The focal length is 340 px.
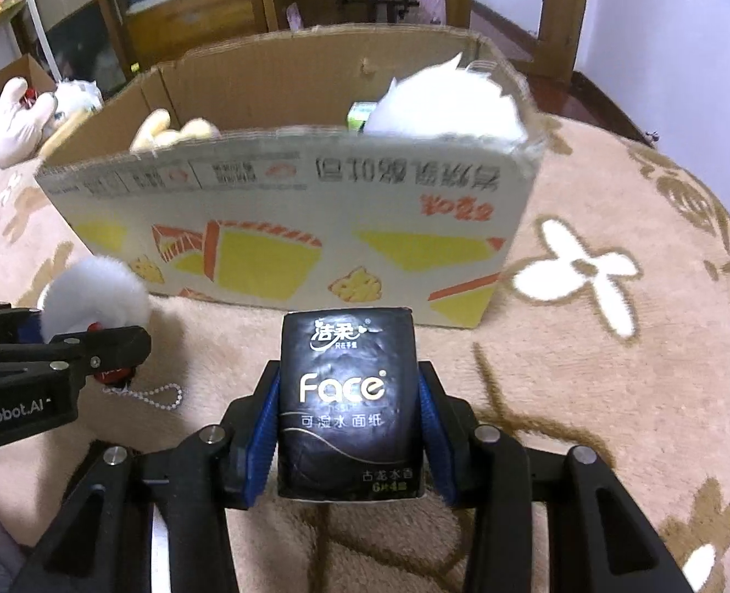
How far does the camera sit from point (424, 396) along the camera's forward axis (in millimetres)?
99

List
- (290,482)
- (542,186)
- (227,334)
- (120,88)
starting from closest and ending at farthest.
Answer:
1. (290,482)
2. (227,334)
3. (542,186)
4. (120,88)

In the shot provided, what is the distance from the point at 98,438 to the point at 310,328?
0.162 metres

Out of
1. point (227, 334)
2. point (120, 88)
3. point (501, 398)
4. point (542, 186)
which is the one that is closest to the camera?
point (501, 398)

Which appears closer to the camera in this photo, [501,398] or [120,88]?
[501,398]

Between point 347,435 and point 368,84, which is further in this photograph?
point 368,84

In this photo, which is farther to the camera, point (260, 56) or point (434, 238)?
point (260, 56)

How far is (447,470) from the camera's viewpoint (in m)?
0.072

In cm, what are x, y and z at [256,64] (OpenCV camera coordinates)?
(-7.4, -16.1, 18.7)

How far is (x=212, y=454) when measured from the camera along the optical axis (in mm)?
68

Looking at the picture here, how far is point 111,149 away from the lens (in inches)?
6.50

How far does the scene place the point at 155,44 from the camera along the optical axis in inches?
36.70

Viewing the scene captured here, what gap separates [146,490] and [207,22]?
4.927 feet

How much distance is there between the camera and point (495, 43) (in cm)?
136.8

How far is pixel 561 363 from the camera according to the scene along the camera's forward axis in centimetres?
15.5

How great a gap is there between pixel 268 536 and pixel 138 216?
159 mm

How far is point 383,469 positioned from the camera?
9.1cm

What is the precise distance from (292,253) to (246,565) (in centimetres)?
14.7

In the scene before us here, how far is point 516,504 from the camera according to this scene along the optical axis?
5.4 cm

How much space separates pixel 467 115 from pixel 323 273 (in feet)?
0.289

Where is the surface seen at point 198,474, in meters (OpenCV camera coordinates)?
(-0.036, 0.040, 0.060)

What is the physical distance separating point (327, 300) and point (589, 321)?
14.8cm

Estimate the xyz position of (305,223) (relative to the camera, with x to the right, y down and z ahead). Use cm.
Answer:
(-2.2, -2.7, 12.1)
